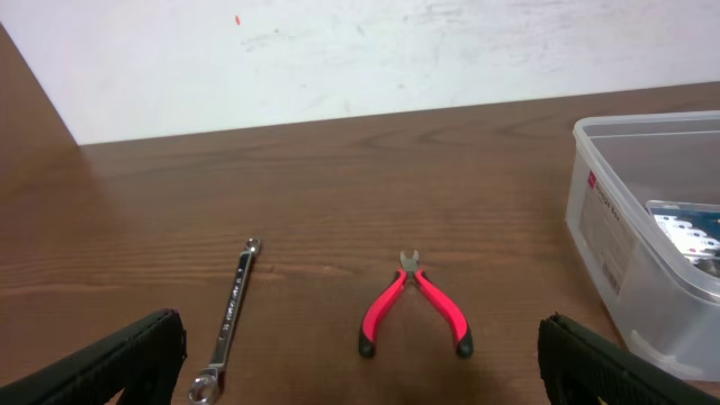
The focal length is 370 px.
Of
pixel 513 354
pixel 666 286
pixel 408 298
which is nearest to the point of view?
pixel 666 286

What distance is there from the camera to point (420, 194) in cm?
41.2

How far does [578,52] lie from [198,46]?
56.1cm

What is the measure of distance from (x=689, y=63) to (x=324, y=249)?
606mm

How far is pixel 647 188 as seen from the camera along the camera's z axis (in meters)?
0.328

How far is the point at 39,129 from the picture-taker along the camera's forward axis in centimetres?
58.0

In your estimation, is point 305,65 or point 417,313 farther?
point 305,65

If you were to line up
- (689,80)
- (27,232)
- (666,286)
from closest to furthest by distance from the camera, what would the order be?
(666,286)
(27,232)
(689,80)

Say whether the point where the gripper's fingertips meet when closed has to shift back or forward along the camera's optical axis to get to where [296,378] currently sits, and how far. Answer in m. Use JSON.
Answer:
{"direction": "forward", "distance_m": 0.158}

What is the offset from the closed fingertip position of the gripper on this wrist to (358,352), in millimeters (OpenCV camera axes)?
(-2, 74, 168)

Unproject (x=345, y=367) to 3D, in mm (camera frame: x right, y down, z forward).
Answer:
(-11, 115, 255)

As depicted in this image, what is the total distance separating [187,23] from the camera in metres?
0.522

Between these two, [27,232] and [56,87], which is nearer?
[27,232]

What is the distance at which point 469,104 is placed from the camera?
1.907 feet

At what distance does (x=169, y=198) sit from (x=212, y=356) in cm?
26.4

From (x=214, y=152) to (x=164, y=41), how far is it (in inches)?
6.96

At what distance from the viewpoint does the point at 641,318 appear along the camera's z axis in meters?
0.219

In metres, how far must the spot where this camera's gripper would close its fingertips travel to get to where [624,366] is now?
0.057

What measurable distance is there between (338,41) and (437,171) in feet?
0.819

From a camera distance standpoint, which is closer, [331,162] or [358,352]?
[358,352]

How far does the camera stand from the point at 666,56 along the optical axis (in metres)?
0.531

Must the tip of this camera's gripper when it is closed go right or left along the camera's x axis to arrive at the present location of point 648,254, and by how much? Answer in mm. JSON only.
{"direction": "right", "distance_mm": 160}

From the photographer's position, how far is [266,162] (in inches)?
20.25

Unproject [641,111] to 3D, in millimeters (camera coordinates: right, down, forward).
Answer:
(393, -128, 507)

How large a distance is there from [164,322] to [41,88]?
71.7 cm

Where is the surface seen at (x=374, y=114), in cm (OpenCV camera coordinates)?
(2.0, -14.5, 59.6)

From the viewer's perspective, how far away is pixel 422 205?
1.295 feet
